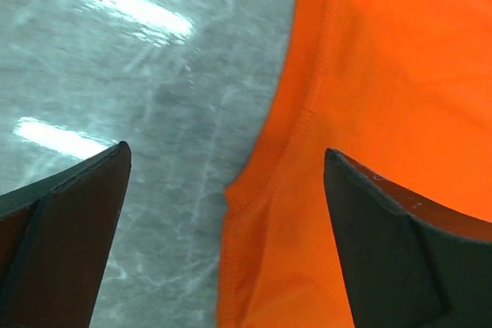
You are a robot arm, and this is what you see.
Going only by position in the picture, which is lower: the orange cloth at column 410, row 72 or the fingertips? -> The fingertips.
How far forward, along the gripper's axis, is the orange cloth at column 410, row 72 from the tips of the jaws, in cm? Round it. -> Around 11 cm.
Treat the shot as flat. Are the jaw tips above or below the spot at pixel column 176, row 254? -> Above.
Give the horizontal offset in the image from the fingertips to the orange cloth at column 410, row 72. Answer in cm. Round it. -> 13 cm right.
